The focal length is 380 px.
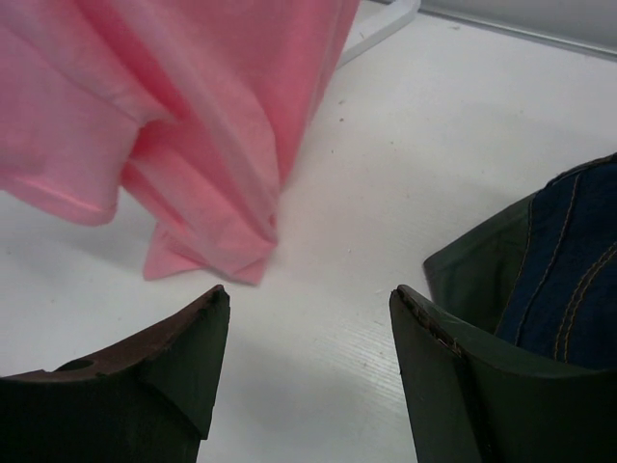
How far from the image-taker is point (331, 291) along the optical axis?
40.5 centimetres

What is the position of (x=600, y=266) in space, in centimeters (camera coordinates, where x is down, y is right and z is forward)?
(1.7, 15.1, 19.7)

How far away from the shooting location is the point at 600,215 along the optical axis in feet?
0.76

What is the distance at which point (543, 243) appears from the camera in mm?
269

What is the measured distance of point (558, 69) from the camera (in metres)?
0.48

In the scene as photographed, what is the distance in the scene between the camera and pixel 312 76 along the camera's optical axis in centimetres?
28.2

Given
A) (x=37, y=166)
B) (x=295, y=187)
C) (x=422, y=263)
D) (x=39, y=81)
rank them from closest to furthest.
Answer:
(x=39, y=81)
(x=37, y=166)
(x=422, y=263)
(x=295, y=187)

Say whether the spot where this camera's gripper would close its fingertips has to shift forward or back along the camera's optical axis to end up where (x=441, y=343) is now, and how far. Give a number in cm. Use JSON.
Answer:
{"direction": "back", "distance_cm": 5.8}

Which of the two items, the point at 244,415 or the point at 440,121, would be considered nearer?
the point at 244,415

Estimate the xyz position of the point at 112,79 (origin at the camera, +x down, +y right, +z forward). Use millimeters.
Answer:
(-74, -97, 181)

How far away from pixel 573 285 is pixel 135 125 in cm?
25.4

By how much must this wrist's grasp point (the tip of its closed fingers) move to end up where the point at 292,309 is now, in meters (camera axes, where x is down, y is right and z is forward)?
(0.056, -0.020, 0.253)

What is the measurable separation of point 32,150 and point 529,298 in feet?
1.03

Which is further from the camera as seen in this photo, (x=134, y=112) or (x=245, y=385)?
(x=245, y=385)

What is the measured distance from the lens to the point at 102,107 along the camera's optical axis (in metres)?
0.19

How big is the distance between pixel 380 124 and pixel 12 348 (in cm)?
49.2

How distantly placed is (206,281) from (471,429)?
0.38 meters

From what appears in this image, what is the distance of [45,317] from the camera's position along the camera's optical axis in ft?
1.37

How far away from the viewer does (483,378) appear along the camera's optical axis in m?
0.07

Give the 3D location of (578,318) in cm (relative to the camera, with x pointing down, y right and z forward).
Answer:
(4.2, 13.2, 18.6)

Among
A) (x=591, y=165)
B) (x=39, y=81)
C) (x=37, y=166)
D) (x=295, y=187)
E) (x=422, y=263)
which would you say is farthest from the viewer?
(x=295, y=187)

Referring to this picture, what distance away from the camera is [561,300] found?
0.21m

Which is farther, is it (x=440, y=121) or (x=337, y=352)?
(x=440, y=121)

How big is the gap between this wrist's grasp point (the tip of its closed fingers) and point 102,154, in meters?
0.15

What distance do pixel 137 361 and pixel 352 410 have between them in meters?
0.33

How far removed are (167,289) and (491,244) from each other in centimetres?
35.7

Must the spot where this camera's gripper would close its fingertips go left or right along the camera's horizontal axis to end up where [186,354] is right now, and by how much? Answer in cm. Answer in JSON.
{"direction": "left", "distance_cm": 3.1}
